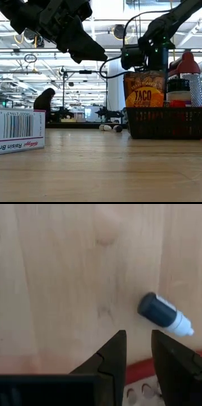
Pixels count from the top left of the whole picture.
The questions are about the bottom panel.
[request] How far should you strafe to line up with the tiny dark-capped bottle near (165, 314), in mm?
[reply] 21mm to the right
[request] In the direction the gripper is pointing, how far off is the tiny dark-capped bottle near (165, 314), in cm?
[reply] about 2.2cm
